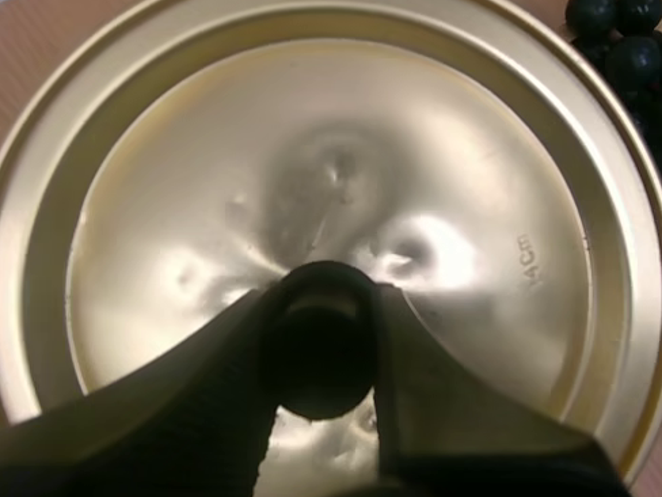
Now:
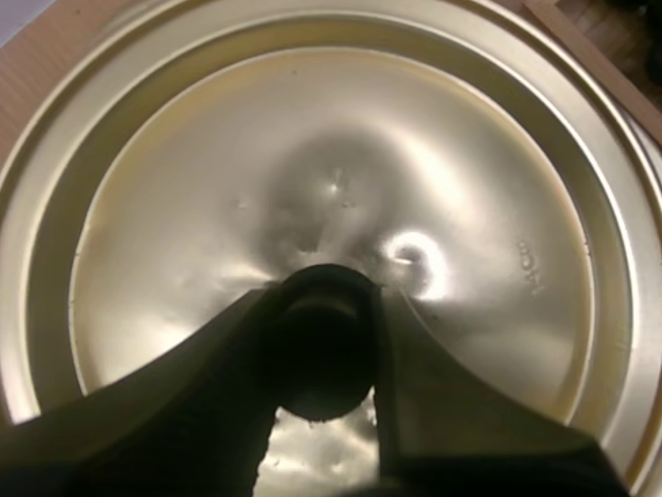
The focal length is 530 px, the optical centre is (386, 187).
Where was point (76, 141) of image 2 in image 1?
[91, 110]
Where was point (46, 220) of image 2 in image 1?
[47, 181]
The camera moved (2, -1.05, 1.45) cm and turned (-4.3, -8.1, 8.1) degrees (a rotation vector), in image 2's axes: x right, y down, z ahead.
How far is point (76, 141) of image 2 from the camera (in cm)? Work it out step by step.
Same point in image 1: (91, 110)
Lens distortion: small
With the camera's turn undone = (91, 110) rotated by (4.3, 8.1, -8.1) degrees = (170, 111)
Parallax in x = 170 - 76 = 94 px
Pixels from centre = 170 - 386 = -216 px
Depth = (focal length · move right - pixels from centre · move ahead) / parallax = (530 · 2 - (-216) · 1.45) / 94 = (1060 - (-313.2)) / 94 = 1373.2 / 94 = 14.6 cm
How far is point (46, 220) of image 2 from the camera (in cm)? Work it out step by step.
Same point in image 1: (47, 181)
Lens distortion: small
With the camera's turn undone = (47, 181) rotated by (4.3, 8.1, -8.1) degrees = (144, 182)
Parallax in x = 144 - 46 = 98 px
Pixels from centre = 144 - 386 = -242 px
Depth = (focal length · move right - pixels from centre · move ahead) / parallax = (530 · 2 - (-242) · 1.45) / 98 = (1060 - (-350.9)) / 98 = 1410.9 / 98 = 14.4 cm
